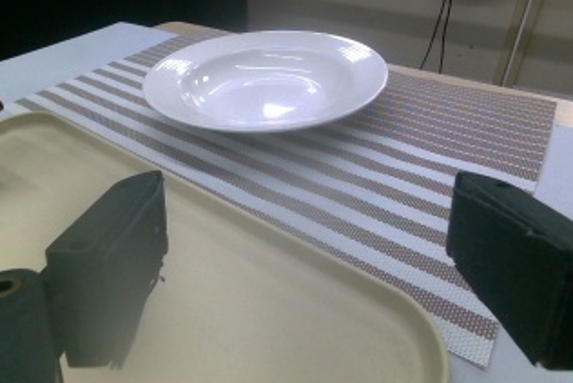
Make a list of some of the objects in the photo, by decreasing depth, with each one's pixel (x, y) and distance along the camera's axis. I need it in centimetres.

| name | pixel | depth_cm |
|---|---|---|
| white plate | [278, 80] | 39.1 |
| striped placemat | [370, 187] | 26.3 |

